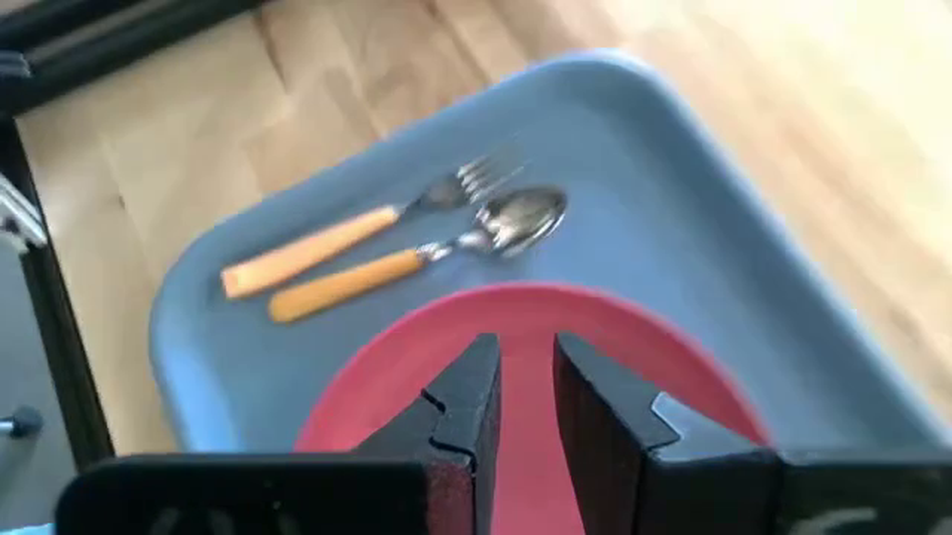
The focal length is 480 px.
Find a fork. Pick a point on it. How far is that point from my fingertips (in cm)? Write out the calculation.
Where the fingertips would meet: at (531, 350), depth ≈ 10.9 cm
Fork: at (388, 216), depth ≈ 30.6 cm
Ahead = object depth - fingertip depth = 30.6 - 10.9 = 19.7 cm
Right of the fingertips ≈ -7.2 cm
Down from the fingertips ≈ -5.2 cm
Distance = sqrt(ahead^2 + right^2 + down^2) = sqrt(19.7^2 + (-7.2)^2 + (-5.2)^2) = 21.6 cm
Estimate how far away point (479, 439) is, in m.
0.062
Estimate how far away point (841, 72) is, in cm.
33.3
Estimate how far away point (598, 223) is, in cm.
30.8
